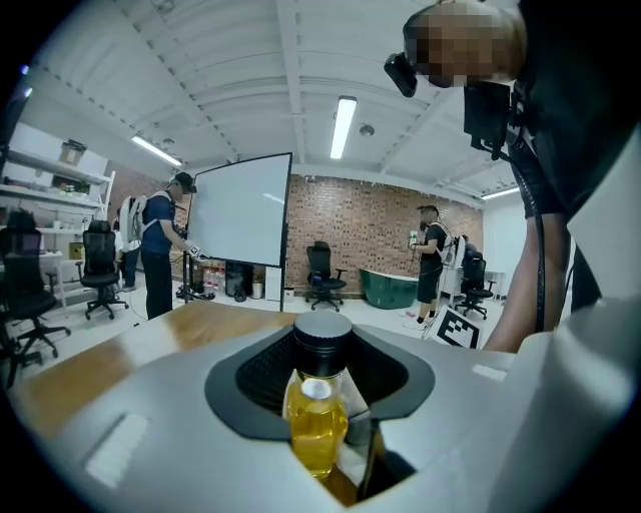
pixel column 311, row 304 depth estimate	252 cm.
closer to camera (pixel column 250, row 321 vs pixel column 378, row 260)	Pixel column 250, row 321.
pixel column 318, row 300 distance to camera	250 cm.
